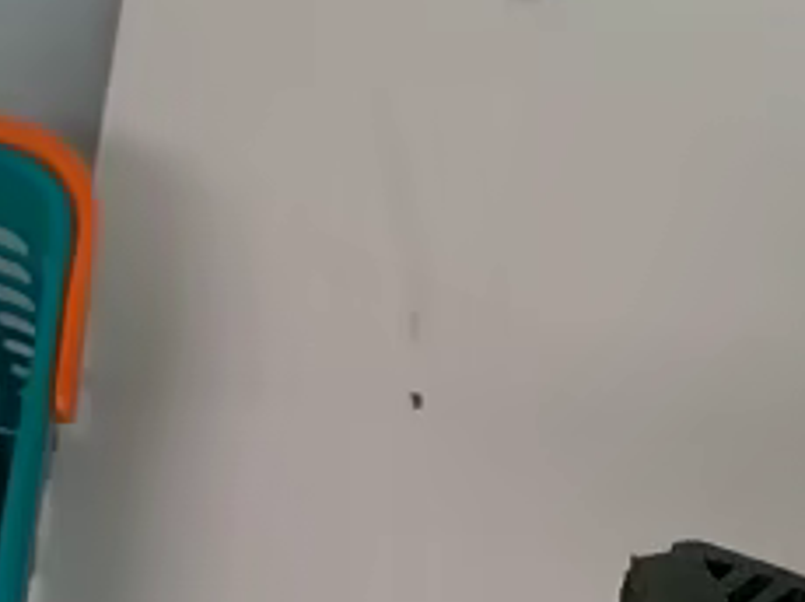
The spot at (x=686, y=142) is 0.00 m above the table.
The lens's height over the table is 0.44 m.
